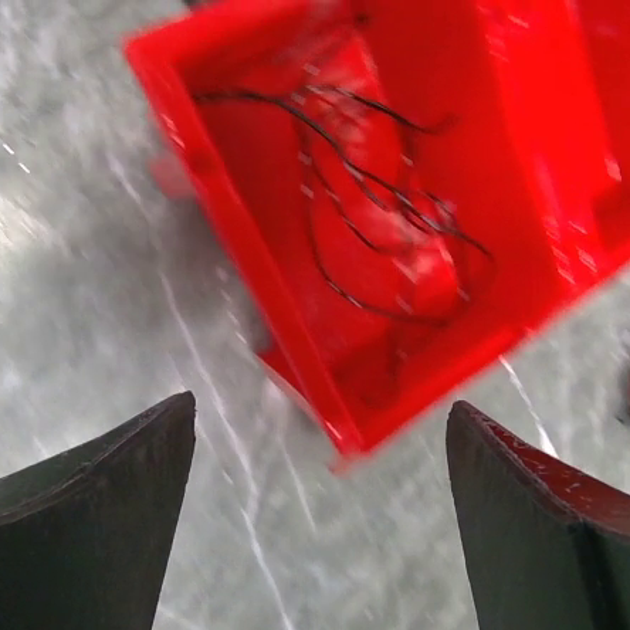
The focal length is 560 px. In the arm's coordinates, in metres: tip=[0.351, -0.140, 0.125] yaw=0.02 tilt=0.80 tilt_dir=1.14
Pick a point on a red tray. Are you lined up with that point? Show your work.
Red tray: at (603, 117)
Where the gripper would land if lowered vertically: (230, 344)
Offset right in the image ≈ 0.209 m
Offset up in the image ≈ 0.116 m
Image right, in the arm's axes = (cos(yaw), sin(yaw)) = (cos(0.02), sin(0.02)) = (1.000, 0.020)
Image up, in the arm's axes = (-sin(yaw), cos(yaw)) = (-0.020, 1.000)
Move = offset right × image right + offset up × image up = 0.209 × (1.000, 0.020) + 0.116 × (-0.020, 1.000) = (0.207, 0.120) m
Goal = tip + move = (0.351, -0.140) + (0.207, 0.120) = (0.558, -0.020) m
Length of the move = √(0.207² + 0.120²) = 0.239 m
Lined up (within 0.02 m)? 0.239 ≥ 0.02, so no
